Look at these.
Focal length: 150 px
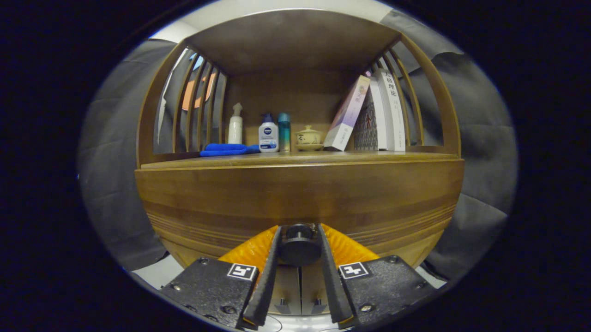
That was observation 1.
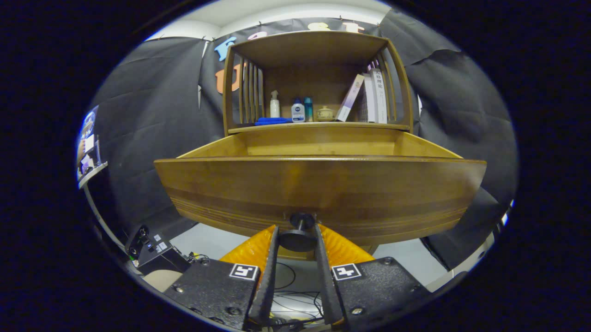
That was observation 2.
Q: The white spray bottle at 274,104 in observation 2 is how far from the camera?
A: 62.9 cm
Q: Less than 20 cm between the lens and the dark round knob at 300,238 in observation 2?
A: Yes
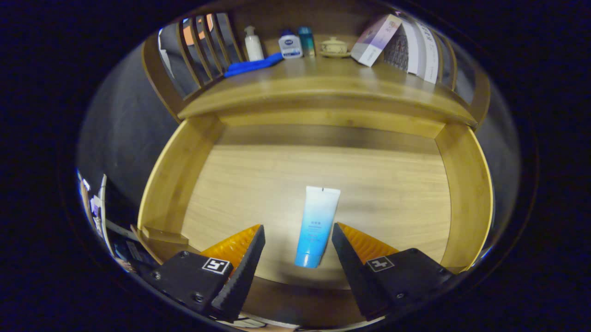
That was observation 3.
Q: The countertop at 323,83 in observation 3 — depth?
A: 16.0 cm
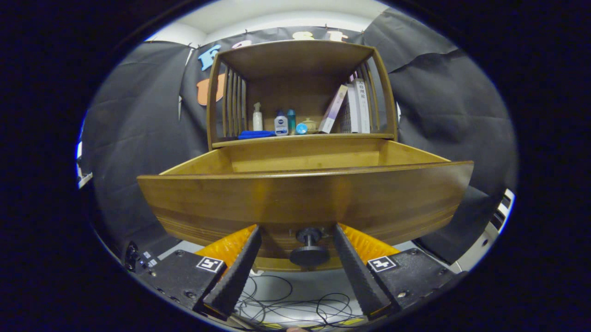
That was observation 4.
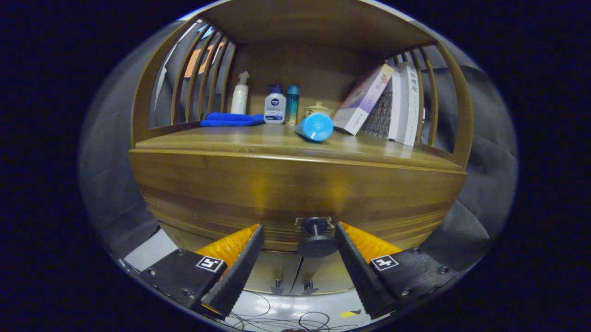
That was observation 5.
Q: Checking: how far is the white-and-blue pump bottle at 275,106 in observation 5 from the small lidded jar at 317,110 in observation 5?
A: 13.1 cm
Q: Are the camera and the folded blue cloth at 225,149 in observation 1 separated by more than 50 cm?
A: No
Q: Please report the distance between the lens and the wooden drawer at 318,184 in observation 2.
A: 14.3 cm
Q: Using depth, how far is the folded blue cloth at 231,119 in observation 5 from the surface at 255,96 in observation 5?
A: 17.3 cm
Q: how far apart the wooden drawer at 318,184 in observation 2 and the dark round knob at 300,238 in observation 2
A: 6.1 cm
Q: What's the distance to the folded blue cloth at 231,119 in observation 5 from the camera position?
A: 33.2 cm
